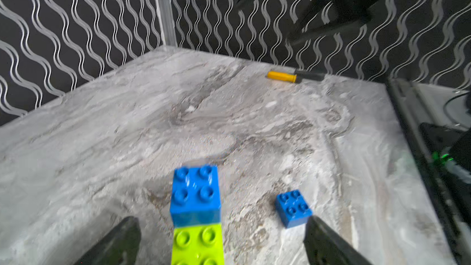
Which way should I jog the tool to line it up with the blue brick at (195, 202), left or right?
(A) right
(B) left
B
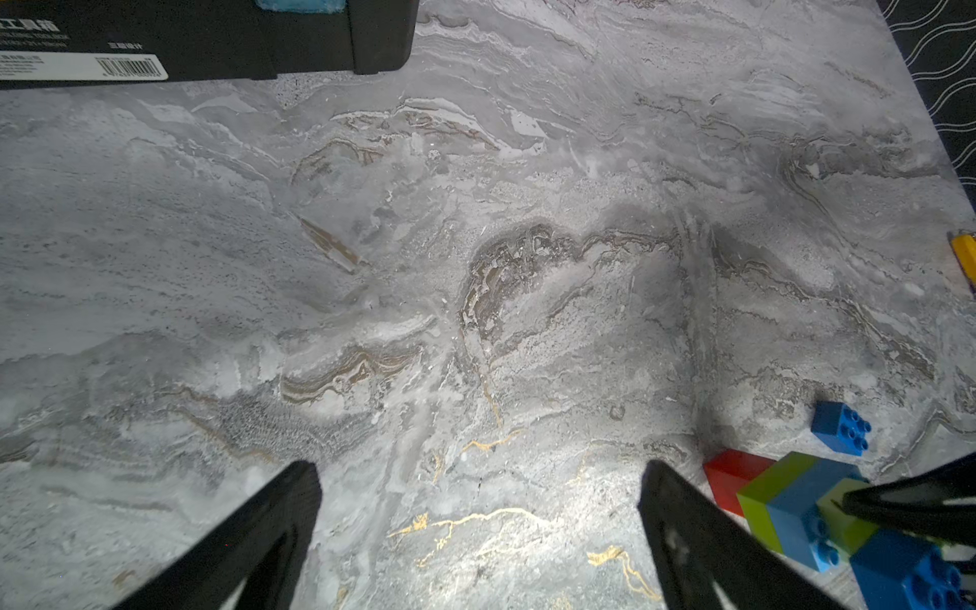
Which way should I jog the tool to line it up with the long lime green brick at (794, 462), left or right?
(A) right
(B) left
A
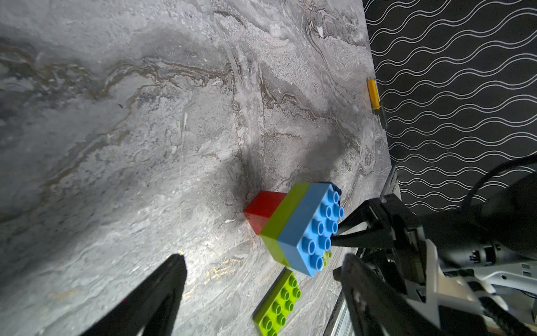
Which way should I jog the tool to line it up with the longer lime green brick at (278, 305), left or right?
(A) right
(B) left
A
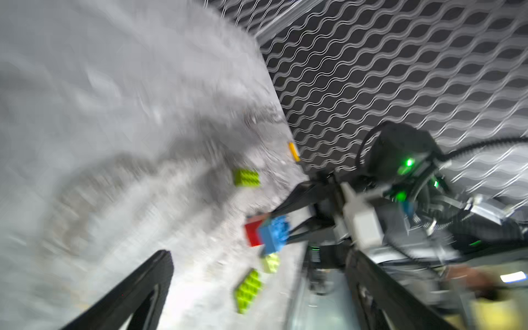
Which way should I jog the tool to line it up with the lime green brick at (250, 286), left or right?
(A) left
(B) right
A
